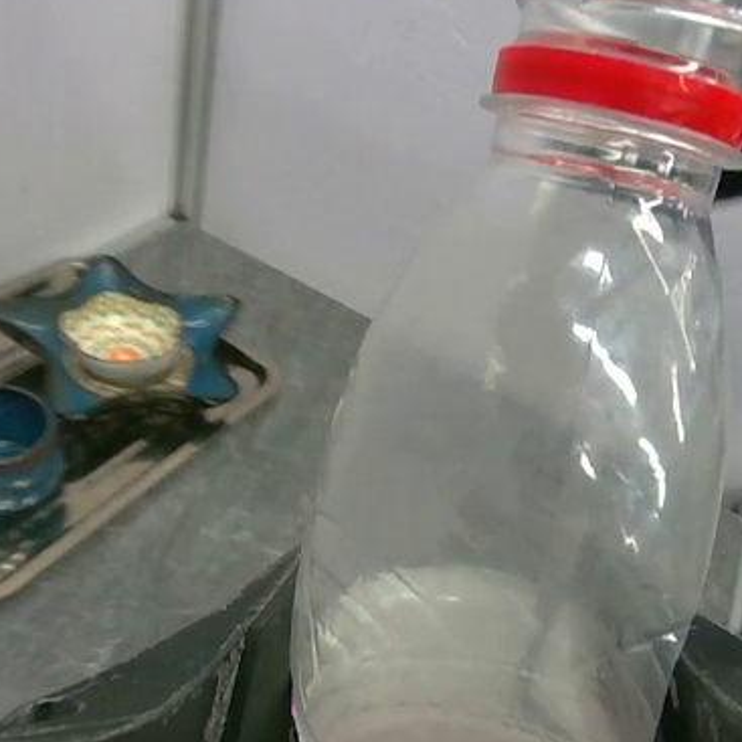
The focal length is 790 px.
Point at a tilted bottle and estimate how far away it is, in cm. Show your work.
Pixel: (514, 478)
Edge pixels: (333, 427), (720, 487)
Size in the image = sqrt((720 - 333)**2 + (487 - 427)**2) = 392 px
Physical size ~ 4.7 cm
Distance from the camera = focal length * physical size / size in the image = 790 * 4.7 / 392 = 9.5 cm
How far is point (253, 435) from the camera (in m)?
0.69
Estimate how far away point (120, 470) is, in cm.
62.3
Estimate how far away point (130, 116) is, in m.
0.79
